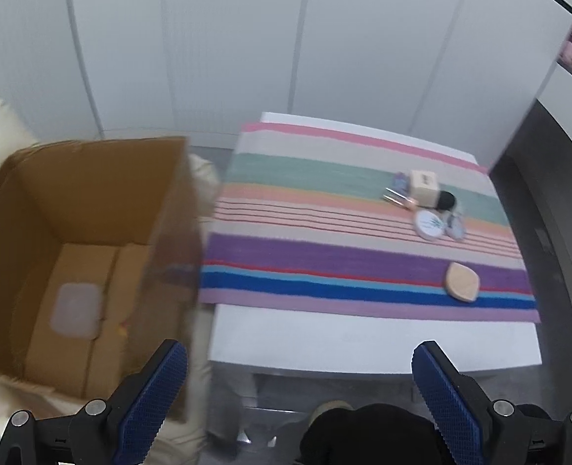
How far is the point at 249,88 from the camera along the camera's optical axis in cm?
101.6

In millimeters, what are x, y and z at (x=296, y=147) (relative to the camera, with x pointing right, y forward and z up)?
(20, 587, 170)

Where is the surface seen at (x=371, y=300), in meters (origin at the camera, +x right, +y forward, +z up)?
(0.118, 0.402, -0.093)

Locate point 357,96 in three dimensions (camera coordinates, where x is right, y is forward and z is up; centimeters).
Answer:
(24.7, 99.0, 48.9)

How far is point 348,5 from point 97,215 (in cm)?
87.8

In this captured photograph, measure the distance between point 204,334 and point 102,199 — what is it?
0.778 feet

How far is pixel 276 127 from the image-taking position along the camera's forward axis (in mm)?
623

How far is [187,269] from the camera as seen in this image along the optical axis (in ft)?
1.107

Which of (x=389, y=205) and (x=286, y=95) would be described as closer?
(x=389, y=205)

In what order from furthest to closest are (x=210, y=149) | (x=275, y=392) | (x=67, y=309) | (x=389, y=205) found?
(x=210, y=149), (x=275, y=392), (x=389, y=205), (x=67, y=309)

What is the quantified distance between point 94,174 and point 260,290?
0.273m

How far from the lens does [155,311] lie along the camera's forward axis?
237mm

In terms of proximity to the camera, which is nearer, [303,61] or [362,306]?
[362,306]

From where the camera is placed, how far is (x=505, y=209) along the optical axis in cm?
124.4

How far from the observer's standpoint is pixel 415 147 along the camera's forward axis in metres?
0.641

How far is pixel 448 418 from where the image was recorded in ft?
0.230

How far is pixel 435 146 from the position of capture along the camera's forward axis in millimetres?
659

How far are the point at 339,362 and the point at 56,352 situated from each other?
1.359 feet

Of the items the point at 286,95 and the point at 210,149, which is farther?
the point at 210,149

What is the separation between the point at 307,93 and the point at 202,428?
3.388ft

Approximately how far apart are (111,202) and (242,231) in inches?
7.88

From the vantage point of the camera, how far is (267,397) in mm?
703

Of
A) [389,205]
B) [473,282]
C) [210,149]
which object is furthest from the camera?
[210,149]
